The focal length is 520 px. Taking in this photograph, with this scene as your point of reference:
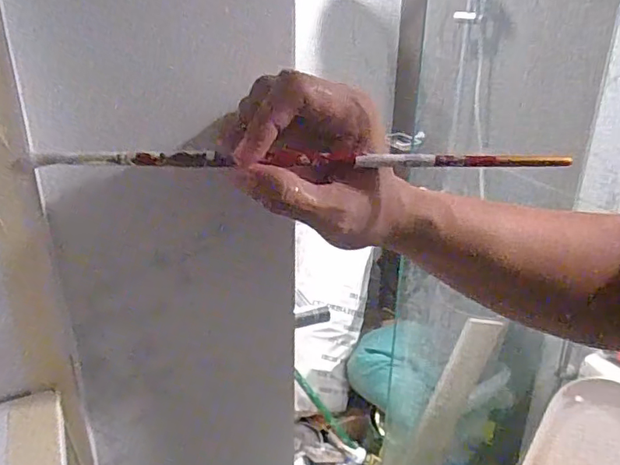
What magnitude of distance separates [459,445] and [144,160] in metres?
1.80

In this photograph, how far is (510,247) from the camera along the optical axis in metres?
0.37

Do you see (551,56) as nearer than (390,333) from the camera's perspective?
Yes

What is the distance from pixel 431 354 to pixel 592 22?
1054mm

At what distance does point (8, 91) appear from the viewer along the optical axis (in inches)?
9.76

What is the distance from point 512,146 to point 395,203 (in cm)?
157.8

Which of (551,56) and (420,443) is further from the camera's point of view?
(420,443)

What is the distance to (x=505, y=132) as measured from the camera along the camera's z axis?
1712 mm

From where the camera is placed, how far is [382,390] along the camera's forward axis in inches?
69.80

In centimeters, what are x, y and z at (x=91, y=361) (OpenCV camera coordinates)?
(-14.5, 8.4, 34.6)

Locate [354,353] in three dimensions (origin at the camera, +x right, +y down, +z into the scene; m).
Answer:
(0.153, 0.421, 1.870)

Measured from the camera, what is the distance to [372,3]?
2.22 meters

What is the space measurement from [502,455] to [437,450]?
0.731ft

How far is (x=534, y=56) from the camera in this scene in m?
1.52

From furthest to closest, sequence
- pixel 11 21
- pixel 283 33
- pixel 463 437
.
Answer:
1. pixel 463 437
2. pixel 283 33
3. pixel 11 21

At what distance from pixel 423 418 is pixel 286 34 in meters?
1.51

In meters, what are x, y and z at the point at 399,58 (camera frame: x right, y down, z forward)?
(0.351, -0.689, 2.035)

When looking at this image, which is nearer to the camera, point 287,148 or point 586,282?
point 287,148

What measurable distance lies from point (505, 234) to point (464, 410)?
1.61m

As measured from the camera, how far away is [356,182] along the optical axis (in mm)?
292

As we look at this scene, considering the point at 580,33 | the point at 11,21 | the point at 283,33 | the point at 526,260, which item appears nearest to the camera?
the point at 11,21

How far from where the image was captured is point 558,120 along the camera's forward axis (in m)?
1.67

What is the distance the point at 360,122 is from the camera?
282 millimetres
